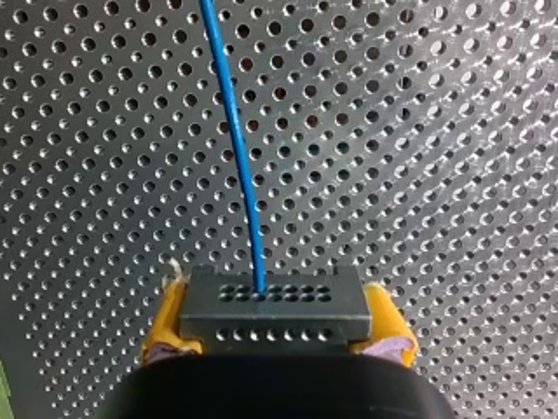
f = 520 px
depth of the surface at (x=314, y=67) ... 0.340 meters
shallower of the surface at (x=185, y=77) and the surface at (x=150, y=318) ... the surface at (x=185, y=77)
measured distance the surface at (x=185, y=77) to the surface at (x=314, y=67) ... 0.085 meters
distance to the surface at (x=330, y=213) minus distance to the surface at (x=550, y=44) ... 0.059 meters
depth reading for the surface at (x=525, y=152) ... 0.360 meters
sensor-to-surface at (x=102, y=86) distance ... 0.351 meters
the surface at (x=150, y=318) to the surface at (x=102, y=86) straight line ... 0.193 meters
true distance the surface at (x=330, y=213) to the surface at (x=550, y=44) ... 0.175 meters
